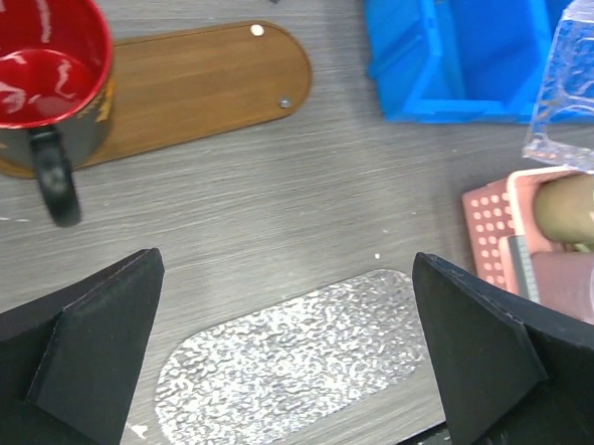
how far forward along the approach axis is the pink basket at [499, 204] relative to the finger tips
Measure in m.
0.216 metres
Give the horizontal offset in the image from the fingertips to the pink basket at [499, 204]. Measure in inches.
8.8 inches right
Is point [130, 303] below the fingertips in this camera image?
yes
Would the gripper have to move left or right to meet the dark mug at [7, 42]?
left
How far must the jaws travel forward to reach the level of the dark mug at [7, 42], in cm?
20.7 centimetres
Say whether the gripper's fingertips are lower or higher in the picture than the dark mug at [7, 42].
lower
